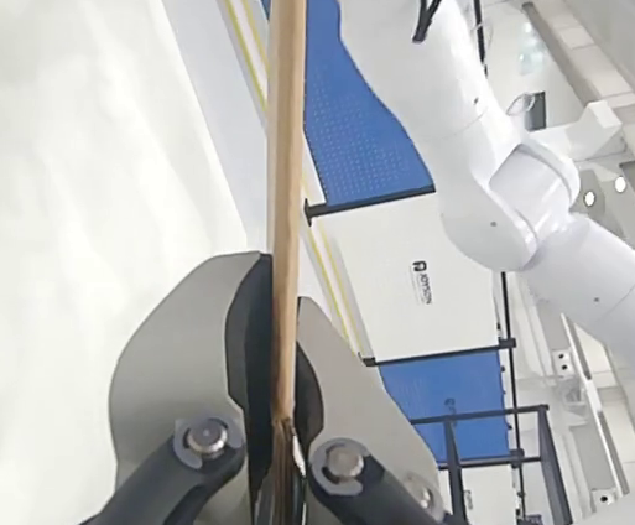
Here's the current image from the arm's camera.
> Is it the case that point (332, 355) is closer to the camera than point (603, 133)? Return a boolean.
True
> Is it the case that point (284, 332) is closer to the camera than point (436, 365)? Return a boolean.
True
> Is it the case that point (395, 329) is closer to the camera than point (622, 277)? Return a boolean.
False
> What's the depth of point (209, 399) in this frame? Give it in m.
0.095m.
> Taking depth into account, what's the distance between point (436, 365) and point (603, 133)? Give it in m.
3.269m.
